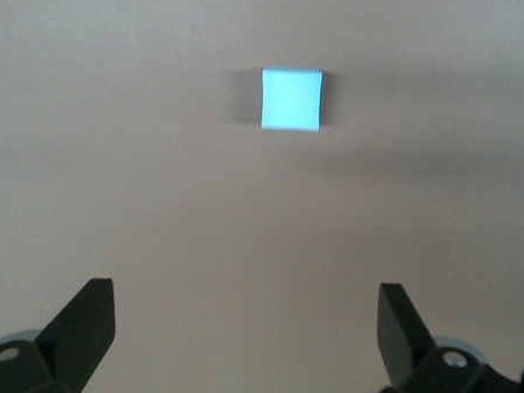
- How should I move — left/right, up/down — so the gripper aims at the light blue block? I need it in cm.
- 2.6 centimeters to the right and 8.5 centimeters up in the gripper frame.
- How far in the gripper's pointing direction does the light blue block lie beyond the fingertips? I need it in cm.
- Close to 30.9 centimeters.
